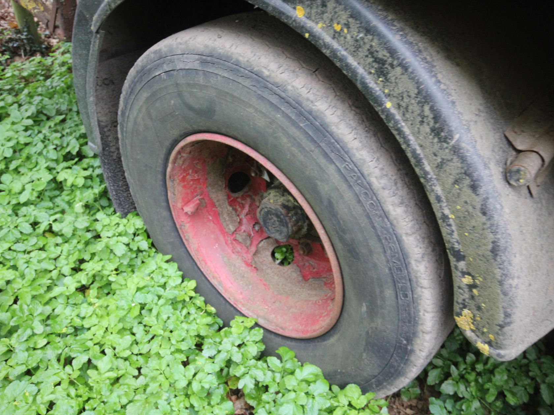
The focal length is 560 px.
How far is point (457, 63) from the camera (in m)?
0.94
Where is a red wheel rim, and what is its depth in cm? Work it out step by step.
Pixel: (247, 239)
Endpoints: (180, 142), (322, 332)
Apparent size = √((322 - 180)² + (332 - 142)²) = 237 px
True size ≈ 66.1 cm
Depth = focal length · true size / apparent size = 560 · 66.1 / 237 = 156.2 cm
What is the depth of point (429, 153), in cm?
95.0
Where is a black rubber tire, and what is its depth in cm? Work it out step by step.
Pixel: (325, 170)
Endpoints: (176, 34), (436, 350)
Apparent size = √((436 - 176)² + (350 - 34)²) = 409 px
True size ≈ 83.0 cm
Depth = focal length · true size / apparent size = 560 · 83.0 / 409 = 113.6 cm
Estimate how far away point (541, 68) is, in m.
1.02
